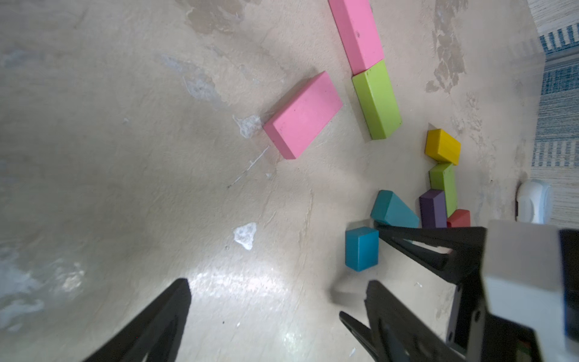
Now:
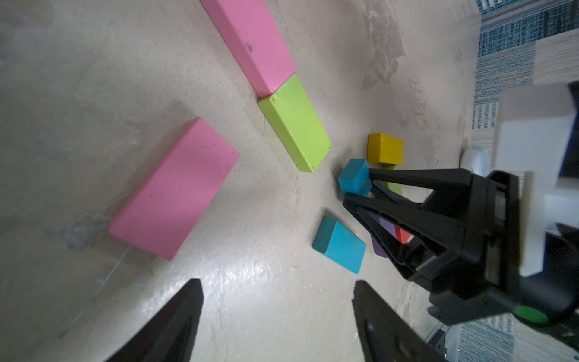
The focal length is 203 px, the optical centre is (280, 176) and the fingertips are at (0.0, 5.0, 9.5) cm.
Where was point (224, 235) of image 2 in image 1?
[318, 166]
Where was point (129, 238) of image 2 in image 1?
[280, 132]
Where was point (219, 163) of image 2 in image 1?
[331, 105]
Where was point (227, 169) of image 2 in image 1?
[334, 111]
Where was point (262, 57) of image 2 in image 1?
[364, 43]
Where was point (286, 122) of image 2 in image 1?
[372, 93]
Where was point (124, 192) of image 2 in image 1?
[272, 110]
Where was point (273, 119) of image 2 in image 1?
[362, 91]
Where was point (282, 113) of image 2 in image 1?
[371, 85]
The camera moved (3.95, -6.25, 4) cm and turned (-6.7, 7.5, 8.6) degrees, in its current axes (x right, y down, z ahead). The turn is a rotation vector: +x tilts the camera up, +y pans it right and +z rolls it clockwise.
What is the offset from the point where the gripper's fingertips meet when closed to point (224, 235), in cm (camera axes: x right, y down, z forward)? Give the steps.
Same point in image 1: (318, 166)
Lens distortion: small
With the camera's turn undone = (318, 166) rotated by (6.7, -7.5, -8.6) degrees = (288, 139)
Disparity in y = 139 - 235 = -96 px
Pixels from centre = 139 - 176 = -37 px
Depth = (focal length × move down - pixels from centre × move ahead) / disparity = (203 × (-6.25) - (-37) × 4) / (-96) = (-1268.75 - (-148)) / (-96) = -1120.75 / (-96) = 11.7 cm
Right of the camera ≈ -3.2 cm
Down from the camera ≈ 3.2 cm
From the fingertips = (right, down, depth) - fingertips = (-3.2, 3.2, 11.7) - (0.0, 5.0, 9.5) = (-3.2, -1.8, 2.2) cm
Would closing now pinch that exact spot? no
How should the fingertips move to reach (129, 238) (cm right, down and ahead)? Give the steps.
Same point in image 1: (280, 132)
Lens distortion: small
With the camera's turn undone = (280, 132) rotated by (6.7, -7.5, -8.6) degrees = (244, 108)
Disparity in y = 108 - 238 = -130 px
Pixels from centre = 108 - 176 = -68 px
Depth = (focal length × move down - pixels from centre × move ahead) / disparity = (203 × (-6.25) - (-68) × 4) / (-130) = (-1268.75 - (-272)) / (-130) = -996.75 / (-130) = 7.7 cm
Right of the camera = (x - centre x) × depth / focal length = (129 - 280) × 7.7 / 203 = -5.7 cm
Down from the camera = (y - centre y) × depth / focal length = (238 - 176) × 7.7 / 203 = 2.4 cm
From the fingertips = (right, down, depth) - fingertips = (-5.7, 2.4, 7.7) - (0.0, 5.0, 9.5) = (-5.7, -2.6, -1.8) cm
Would closing now pinch that exact spot? no
